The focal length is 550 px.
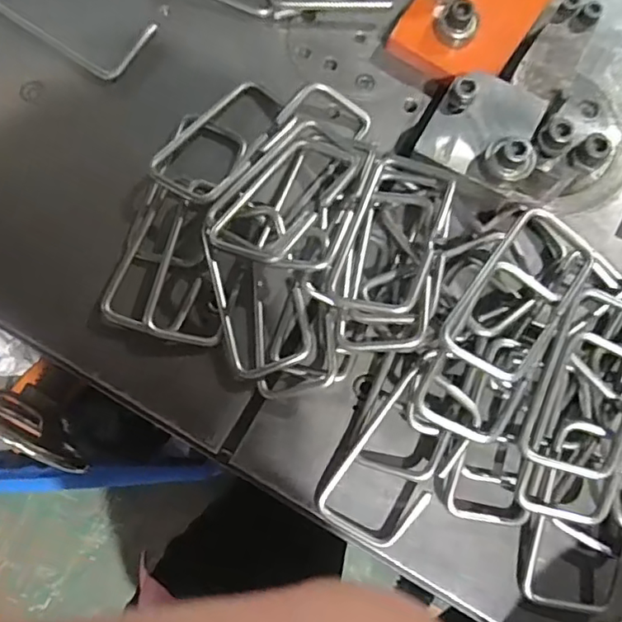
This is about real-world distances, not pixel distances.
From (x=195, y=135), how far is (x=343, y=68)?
0.115 metres

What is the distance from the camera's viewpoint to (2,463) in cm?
93.6

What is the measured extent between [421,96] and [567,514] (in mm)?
283

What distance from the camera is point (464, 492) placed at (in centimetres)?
33.6

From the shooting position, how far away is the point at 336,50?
41.4cm

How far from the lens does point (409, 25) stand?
407mm

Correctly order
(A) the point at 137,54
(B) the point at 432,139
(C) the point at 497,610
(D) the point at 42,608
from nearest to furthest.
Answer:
(C) the point at 497,610, (B) the point at 432,139, (A) the point at 137,54, (D) the point at 42,608

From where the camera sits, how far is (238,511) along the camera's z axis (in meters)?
0.589

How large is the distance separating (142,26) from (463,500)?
38.3 cm

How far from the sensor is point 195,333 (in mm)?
343

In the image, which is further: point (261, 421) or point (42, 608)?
point (42, 608)

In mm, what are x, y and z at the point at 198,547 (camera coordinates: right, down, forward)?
(-125, 263, 580)

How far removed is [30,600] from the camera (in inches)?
39.41

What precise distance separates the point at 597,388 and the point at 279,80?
28.7cm

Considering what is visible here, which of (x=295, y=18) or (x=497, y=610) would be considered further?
(x=295, y=18)

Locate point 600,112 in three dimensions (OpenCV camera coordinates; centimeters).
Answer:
(19.3, -13.1, 41.5)

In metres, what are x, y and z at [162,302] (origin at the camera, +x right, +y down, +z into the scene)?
(-0.096, -0.005, 0.347)

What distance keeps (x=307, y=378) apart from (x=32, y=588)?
102.0 cm

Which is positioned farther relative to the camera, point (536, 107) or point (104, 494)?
point (104, 494)

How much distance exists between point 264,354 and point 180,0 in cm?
26.7

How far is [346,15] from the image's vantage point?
1.376 ft

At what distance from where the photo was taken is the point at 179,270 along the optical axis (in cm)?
35.4

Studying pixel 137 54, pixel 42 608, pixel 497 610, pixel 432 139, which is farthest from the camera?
pixel 42 608
